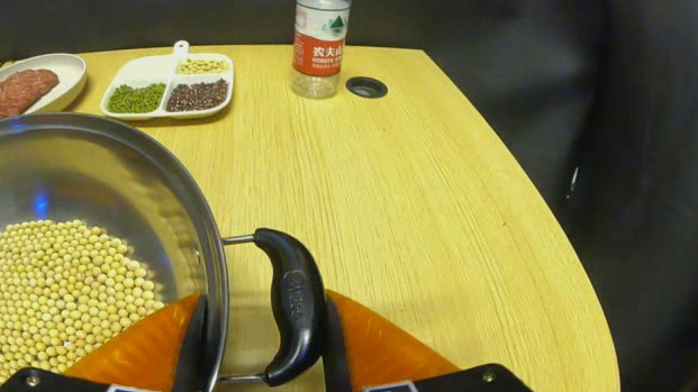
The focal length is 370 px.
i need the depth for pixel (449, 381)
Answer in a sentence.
The depth is 3.1in.

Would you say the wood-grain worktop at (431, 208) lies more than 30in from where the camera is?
No.

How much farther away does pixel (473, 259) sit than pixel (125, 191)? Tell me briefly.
Estimated 3.9in.

